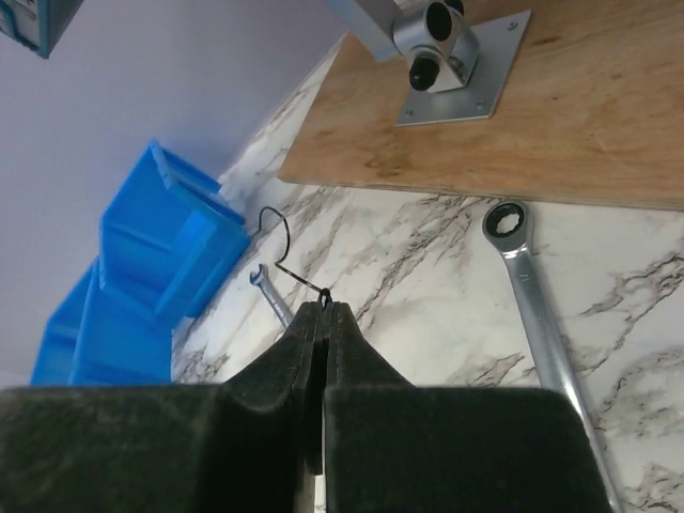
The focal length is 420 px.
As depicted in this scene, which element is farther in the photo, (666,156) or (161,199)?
(161,199)

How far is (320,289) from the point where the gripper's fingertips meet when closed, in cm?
24.0

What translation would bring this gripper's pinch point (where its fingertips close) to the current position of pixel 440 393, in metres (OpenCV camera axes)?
(0.014, -0.009, -0.116)

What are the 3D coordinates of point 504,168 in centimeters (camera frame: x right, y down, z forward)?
(11.1, -6.3, 29.1)

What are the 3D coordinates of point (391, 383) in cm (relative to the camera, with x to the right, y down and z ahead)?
(0.9, 2.3, 7.9)

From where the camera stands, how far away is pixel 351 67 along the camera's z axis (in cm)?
49.4

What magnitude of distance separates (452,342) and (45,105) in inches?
23.80

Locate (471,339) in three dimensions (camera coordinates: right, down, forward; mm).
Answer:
(82, 52, 269)

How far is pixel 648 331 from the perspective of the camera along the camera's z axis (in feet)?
0.68

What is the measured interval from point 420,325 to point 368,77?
0.29 m

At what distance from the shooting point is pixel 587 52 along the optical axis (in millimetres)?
282

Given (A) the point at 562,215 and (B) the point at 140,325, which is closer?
(A) the point at 562,215

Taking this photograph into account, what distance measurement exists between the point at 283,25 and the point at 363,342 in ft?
1.89

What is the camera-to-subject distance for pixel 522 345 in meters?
0.25

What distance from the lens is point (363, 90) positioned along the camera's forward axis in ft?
1.49

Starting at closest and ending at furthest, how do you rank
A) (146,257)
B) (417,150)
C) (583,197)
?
1. (583,197)
2. (417,150)
3. (146,257)

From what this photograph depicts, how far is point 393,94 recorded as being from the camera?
16.28 inches

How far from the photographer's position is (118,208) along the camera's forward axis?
62.1 centimetres

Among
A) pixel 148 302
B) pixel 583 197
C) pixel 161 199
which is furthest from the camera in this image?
pixel 161 199

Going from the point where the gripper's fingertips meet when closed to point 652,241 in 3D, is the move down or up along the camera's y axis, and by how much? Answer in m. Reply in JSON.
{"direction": "up", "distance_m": 0.029}

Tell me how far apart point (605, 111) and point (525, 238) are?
9.2 centimetres

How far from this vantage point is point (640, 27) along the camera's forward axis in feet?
0.86

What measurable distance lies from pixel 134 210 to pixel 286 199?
28.4cm

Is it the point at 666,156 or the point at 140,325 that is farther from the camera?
the point at 140,325

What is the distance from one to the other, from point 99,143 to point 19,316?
0.41 metres

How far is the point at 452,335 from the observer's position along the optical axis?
0.28 metres

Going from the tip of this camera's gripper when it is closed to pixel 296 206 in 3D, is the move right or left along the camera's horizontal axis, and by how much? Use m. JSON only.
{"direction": "left", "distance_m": 0.049}
